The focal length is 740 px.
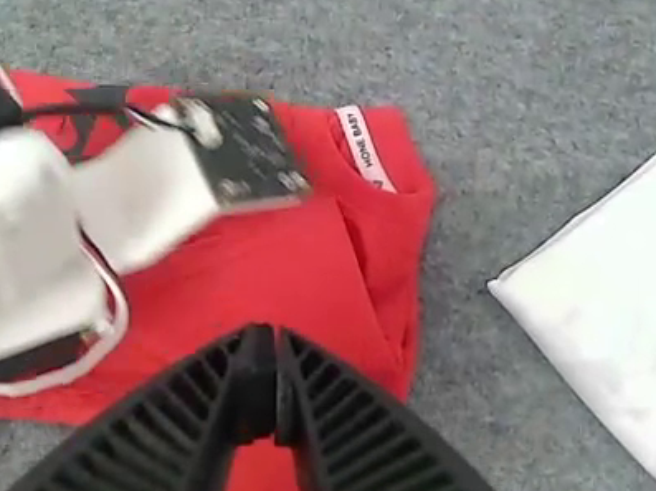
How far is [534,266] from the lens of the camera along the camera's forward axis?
33.5 centimetres

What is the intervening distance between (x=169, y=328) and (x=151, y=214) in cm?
10.3

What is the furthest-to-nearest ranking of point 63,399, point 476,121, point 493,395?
point 476,121 → point 493,395 → point 63,399

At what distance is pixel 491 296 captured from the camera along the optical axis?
0.344m

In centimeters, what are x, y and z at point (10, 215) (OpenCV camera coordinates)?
(-6.6, -0.6, 15.3)

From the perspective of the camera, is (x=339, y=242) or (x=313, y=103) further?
(x=313, y=103)

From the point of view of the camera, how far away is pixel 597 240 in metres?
0.340

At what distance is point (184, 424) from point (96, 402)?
0.201 metres

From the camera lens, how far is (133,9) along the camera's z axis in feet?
1.181

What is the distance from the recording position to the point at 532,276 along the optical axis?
0.333m

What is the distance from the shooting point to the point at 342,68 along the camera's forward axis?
37.1 centimetres

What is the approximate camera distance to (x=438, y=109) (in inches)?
14.66

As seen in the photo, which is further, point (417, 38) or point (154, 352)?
point (417, 38)

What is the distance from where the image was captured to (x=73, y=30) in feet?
1.147

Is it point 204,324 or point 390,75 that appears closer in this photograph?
point 204,324

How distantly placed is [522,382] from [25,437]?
207 mm

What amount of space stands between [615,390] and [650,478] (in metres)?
0.042

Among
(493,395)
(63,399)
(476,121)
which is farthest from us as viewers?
(476,121)

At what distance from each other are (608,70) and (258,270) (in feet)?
0.743

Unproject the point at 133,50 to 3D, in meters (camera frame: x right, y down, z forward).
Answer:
(-0.093, -0.093, 0.352)

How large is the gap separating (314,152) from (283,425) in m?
0.225

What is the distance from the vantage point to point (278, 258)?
31.5 centimetres

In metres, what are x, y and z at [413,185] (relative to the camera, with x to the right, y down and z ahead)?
(0.040, -0.028, 0.344)
